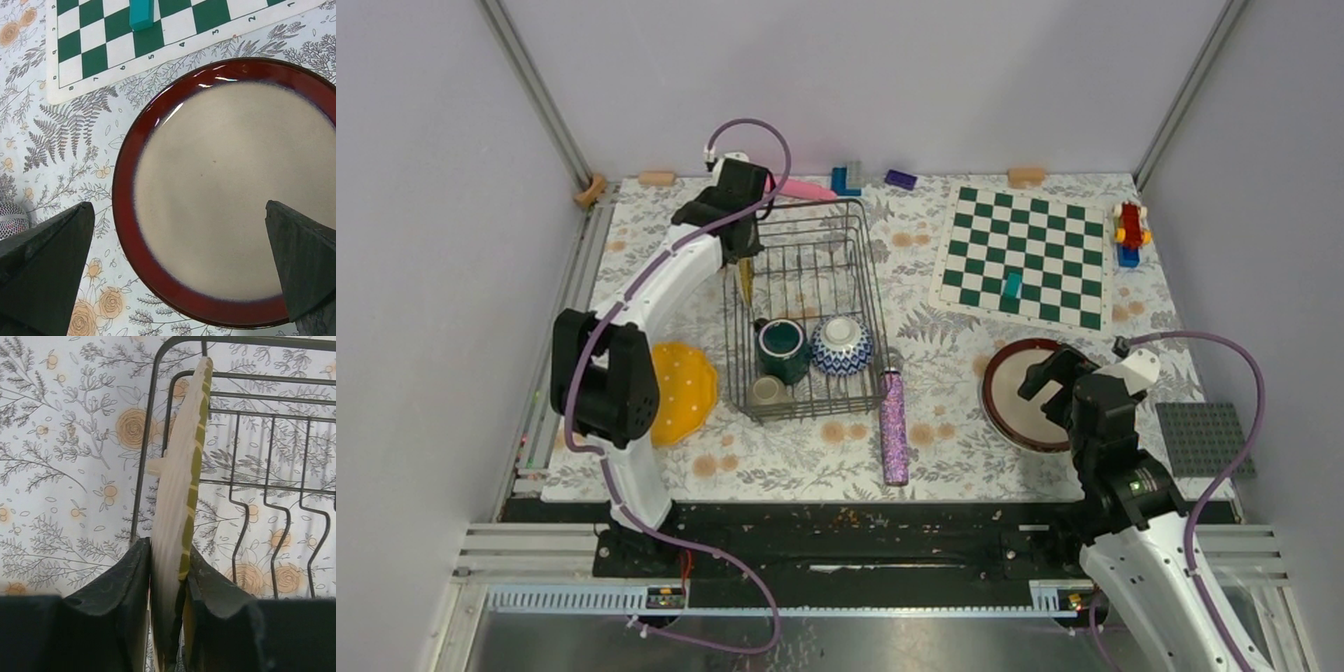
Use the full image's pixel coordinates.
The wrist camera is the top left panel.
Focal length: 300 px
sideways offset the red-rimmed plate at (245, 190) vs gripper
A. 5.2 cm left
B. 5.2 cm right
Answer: B
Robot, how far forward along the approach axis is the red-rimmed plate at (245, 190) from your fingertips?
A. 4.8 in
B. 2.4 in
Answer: B
